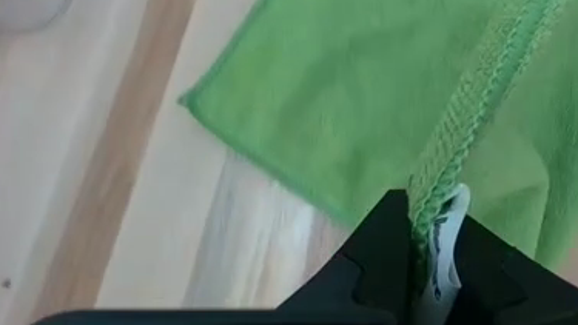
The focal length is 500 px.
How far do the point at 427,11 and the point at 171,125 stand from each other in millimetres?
145

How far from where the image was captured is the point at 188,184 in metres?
0.26

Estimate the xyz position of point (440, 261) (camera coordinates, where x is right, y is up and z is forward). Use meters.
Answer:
(0.023, -0.015, 0.076)

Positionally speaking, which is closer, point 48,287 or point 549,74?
point 549,74

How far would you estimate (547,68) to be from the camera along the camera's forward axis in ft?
0.73

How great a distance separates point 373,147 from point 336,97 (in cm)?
3.2

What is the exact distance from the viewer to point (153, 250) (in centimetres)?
26.1

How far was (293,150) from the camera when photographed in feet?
0.82

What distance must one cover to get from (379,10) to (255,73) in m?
0.07

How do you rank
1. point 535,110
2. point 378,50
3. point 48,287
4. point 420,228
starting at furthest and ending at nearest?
point 48,287
point 378,50
point 535,110
point 420,228

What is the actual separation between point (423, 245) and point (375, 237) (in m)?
0.01

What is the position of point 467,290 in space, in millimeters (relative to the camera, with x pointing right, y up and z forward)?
(23, -17, 64)

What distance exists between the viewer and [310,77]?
254 millimetres

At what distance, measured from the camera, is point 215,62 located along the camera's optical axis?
26.9 centimetres

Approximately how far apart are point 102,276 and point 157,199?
0.05 m

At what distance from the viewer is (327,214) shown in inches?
9.50

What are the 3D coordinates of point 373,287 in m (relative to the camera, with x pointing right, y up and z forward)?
(0.011, -0.016, 0.064)

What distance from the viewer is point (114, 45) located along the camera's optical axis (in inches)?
11.27

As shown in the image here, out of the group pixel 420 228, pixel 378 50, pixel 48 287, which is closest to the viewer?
pixel 420 228

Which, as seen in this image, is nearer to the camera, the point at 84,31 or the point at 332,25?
the point at 332,25

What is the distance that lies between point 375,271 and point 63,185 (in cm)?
24.7

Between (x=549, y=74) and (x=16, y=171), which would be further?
(x=16, y=171)

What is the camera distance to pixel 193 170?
0.861ft
